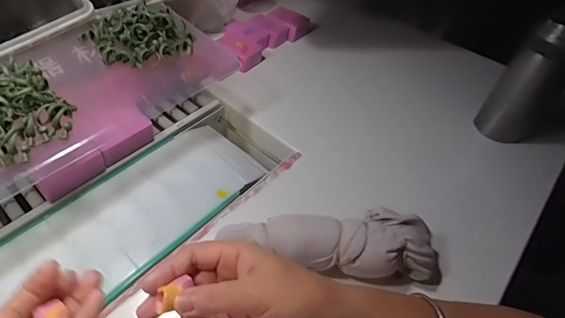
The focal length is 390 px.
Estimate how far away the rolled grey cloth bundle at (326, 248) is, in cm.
39.1
